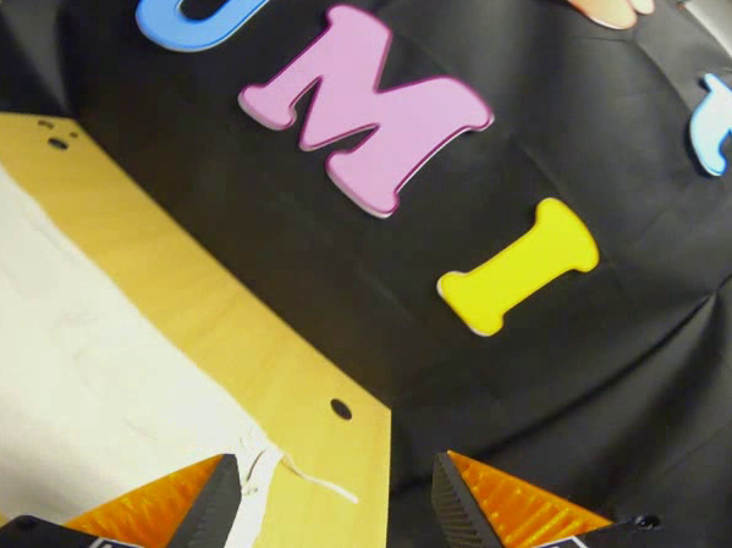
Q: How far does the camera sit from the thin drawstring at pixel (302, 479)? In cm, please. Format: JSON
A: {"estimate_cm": 49.0}
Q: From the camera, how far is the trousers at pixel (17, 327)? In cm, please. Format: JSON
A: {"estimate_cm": 30.3}
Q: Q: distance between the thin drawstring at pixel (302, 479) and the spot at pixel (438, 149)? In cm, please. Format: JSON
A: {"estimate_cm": 61.9}
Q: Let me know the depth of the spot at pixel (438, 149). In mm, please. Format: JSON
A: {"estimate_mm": 611}
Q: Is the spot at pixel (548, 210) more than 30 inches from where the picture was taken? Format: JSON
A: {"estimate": false}
